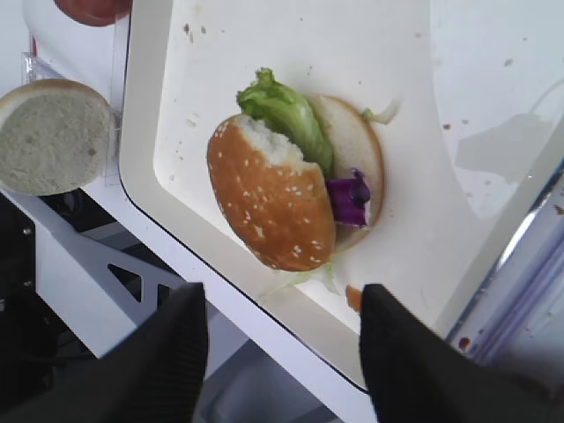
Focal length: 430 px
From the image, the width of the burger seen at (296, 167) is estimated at 3.7 inches.
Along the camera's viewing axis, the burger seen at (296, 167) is 7.2 inches out.
